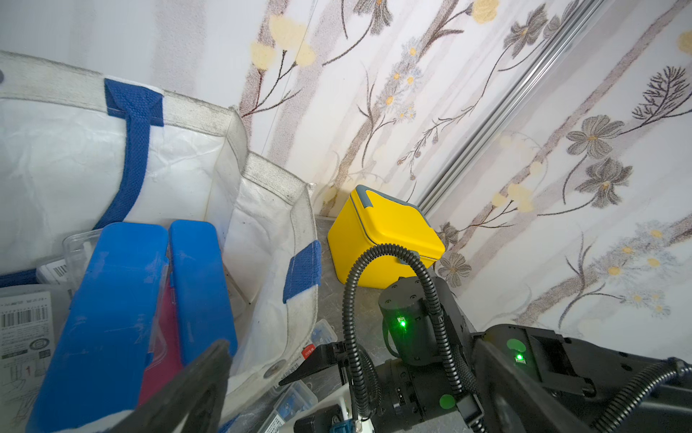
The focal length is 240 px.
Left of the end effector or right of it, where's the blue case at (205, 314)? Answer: Left for the blue case at (205, 314).
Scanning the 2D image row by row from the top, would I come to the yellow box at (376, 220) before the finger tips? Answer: Yes.
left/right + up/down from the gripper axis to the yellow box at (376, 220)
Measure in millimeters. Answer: You'd move 45 millimeters to the right and 121 millimeters down.
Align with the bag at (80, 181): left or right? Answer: That's left.
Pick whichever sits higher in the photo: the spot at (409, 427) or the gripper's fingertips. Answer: In the photo, the gripper's fingertips appear higher than the spot at (409, 427).
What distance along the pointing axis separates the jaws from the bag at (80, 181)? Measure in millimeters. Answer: That'd be 149 millimeters.
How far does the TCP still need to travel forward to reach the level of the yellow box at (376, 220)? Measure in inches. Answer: The yellow box at (376, 220) is 13.0 inches ahead.
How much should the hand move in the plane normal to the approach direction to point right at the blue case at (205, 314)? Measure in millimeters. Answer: To center the blue case at (205, 314) on the tool axis, the gripper moves 147 millimeters to the left and 106 millimeters down.
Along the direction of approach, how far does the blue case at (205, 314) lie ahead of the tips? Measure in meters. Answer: 0.112 meters or so.
